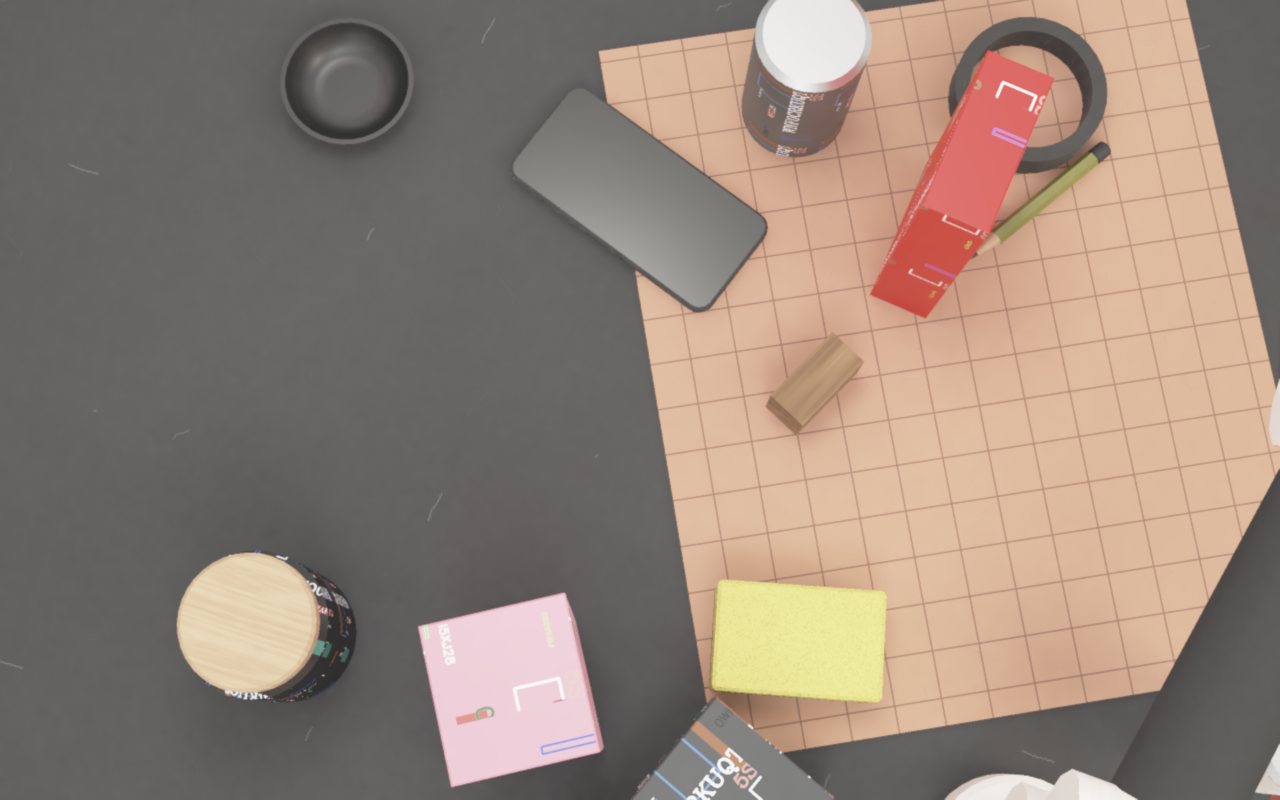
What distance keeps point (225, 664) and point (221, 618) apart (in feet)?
0.079

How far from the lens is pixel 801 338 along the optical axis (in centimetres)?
107.6

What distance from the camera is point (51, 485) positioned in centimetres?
105.5

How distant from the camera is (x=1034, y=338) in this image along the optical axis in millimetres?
1078

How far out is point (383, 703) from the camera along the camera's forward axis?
103.4 centimetres

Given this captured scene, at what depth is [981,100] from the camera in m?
0.906

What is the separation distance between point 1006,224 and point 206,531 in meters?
0.523

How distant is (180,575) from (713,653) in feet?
1.058

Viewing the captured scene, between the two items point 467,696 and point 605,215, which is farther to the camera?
point 605,215

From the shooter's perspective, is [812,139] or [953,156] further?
[812,139]

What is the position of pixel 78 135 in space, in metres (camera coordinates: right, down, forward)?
(-0.352, -0.166, 1.097)

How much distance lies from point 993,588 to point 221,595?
1.482ft

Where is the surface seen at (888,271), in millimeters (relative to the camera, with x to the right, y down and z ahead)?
(145, -75, 1022)

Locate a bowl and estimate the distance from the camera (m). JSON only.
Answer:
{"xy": [346, 81], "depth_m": 1.101}

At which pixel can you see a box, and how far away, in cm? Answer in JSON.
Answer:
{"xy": [962, 184], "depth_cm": 89.7}

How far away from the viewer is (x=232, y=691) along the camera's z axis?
90.8 cm

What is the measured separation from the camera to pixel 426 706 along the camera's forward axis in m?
1.034

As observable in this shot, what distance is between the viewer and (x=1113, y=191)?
3.596ft

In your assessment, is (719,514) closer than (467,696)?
No
